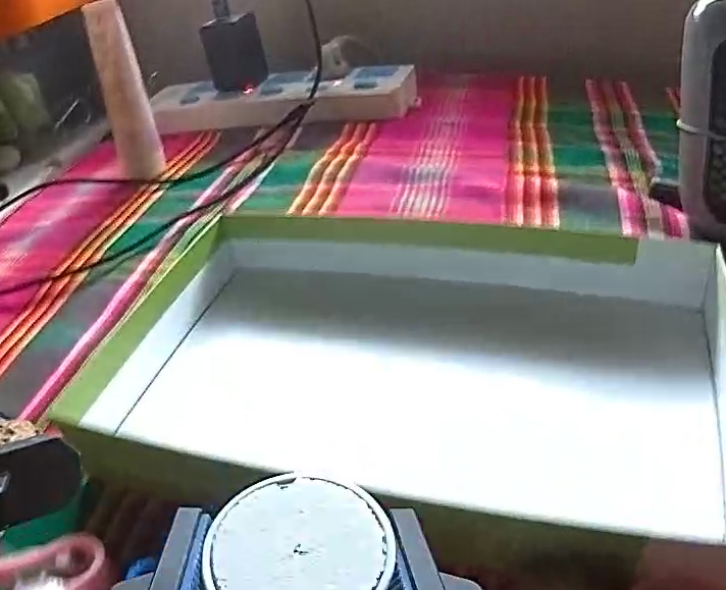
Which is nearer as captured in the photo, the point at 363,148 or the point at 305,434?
the point at 305,434

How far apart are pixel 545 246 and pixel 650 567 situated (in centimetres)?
15.2

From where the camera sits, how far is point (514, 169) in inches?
15.54

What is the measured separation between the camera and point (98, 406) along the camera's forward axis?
0.756 ft

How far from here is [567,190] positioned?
35.9 cm

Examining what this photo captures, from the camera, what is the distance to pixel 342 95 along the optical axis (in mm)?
488

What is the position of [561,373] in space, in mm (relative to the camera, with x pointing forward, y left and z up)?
(243, -80, -30)

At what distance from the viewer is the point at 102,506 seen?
0.706 feet

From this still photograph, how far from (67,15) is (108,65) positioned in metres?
0.233

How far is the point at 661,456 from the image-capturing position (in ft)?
0.667

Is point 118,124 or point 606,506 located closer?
point 606,506

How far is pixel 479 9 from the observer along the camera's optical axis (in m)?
0.578

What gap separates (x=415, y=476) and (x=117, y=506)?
0.112m

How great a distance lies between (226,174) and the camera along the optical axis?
448 millimetres

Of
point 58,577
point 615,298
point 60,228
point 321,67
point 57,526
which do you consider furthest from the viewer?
point 321,67

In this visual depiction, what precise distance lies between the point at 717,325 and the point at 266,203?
273 mm

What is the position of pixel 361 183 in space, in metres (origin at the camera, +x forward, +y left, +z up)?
(0.397, 0.000, 0.071)

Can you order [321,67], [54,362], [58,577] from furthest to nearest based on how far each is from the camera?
[321,67] > [54,362] > [58,577]

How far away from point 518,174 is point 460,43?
278 millimetres

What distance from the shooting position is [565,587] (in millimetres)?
146

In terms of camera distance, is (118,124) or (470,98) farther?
(470,98)

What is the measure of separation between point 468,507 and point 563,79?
48.7 centimetres

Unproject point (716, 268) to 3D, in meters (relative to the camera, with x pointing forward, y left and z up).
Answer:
(0.239, -0.152, 0.015)
